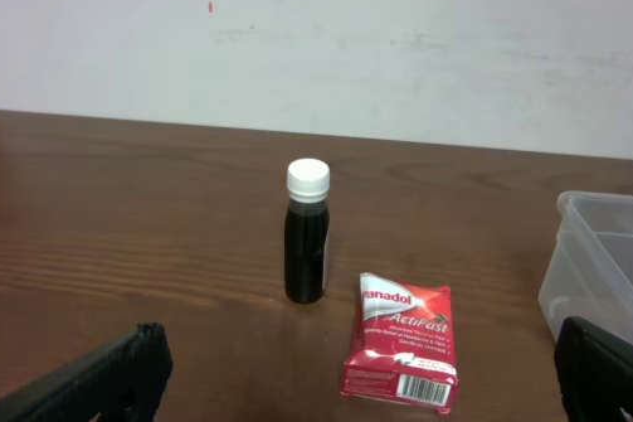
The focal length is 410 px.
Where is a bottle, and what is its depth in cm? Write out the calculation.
Pixel: (308, 171)
Opposite edges: (285, 231), (327, 231)
Size in the image = 327 - 285 = 42 px
Actual size: about 3.1 cm
Depth = focal length * actual size / size in the image = 410 * 3.1 / 42 = 30.3 cm
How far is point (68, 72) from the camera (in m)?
0.560
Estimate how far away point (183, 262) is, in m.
0.356
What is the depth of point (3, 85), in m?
0.572
